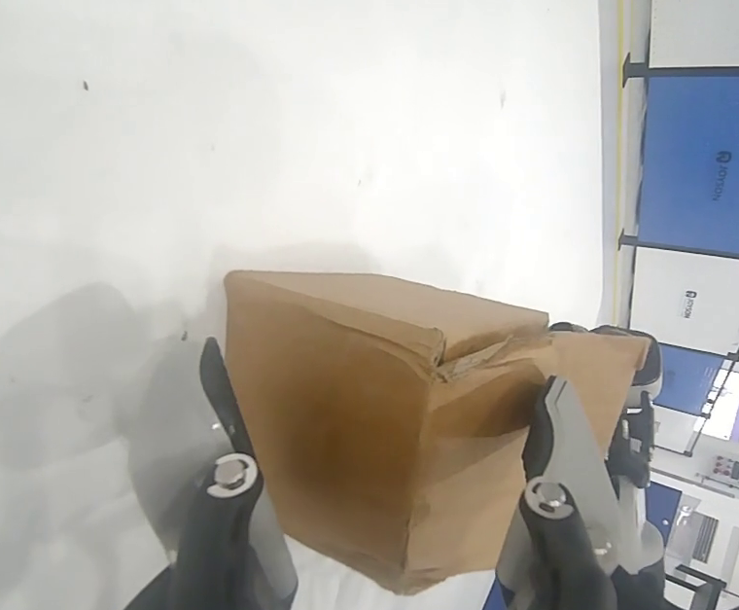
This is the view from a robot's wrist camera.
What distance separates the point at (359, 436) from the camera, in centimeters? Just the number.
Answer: 11.2
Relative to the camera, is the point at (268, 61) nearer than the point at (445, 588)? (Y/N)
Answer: Y
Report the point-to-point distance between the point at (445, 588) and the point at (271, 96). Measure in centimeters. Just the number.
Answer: 41.7
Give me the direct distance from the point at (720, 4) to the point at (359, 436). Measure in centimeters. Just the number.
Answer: 324.3
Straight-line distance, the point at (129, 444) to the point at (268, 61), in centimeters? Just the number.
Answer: 12.2
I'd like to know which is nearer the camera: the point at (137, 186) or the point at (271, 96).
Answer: point at (137, 186)
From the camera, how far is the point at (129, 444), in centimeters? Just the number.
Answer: 13.6
